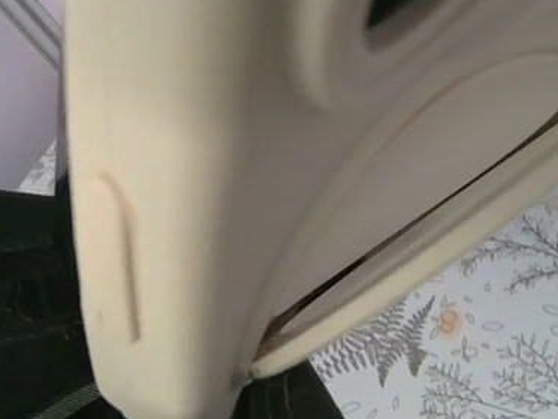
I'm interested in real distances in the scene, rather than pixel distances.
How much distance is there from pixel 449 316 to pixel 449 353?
0.023m

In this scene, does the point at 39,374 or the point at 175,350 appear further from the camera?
the point at 39,374

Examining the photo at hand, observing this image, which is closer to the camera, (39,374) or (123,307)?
(123,307)

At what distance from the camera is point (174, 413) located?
72mm

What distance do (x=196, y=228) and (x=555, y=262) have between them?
357 millimetres

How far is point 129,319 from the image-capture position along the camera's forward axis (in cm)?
6.3

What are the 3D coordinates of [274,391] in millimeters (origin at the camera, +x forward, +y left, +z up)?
(79, 1, -22)

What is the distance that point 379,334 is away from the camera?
395mm

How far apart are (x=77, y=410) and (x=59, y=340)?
0.40 inches

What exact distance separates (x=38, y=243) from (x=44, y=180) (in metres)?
0.595

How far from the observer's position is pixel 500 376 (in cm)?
35.3

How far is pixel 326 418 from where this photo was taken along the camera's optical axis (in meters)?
0.075

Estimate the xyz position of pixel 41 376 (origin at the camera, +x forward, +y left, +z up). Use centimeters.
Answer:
(9.0, 3.4, -2.4)

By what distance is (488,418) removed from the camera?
34.4cm

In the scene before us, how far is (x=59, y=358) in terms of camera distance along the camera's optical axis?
91 mm

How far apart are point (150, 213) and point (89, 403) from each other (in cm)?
5.0

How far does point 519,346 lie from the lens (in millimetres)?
358

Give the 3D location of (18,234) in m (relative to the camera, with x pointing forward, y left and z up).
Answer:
(0.101, 0.043, -0.004)

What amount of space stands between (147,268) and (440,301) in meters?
0.351

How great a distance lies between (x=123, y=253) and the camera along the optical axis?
0.059 m
